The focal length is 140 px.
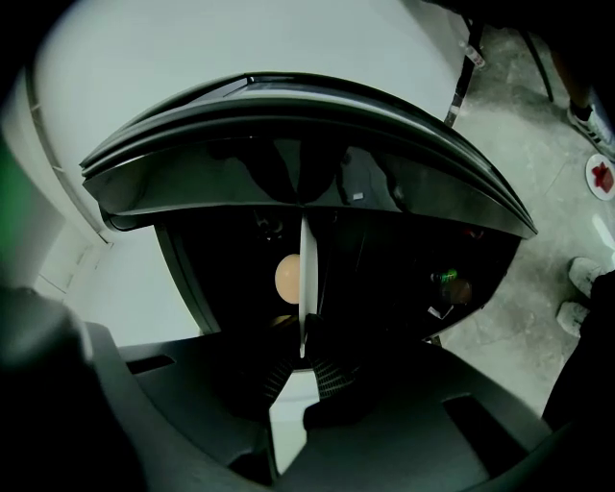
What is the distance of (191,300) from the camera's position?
134 millimetres

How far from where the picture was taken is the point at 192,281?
0.411 feet

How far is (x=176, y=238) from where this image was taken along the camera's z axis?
10.6cm
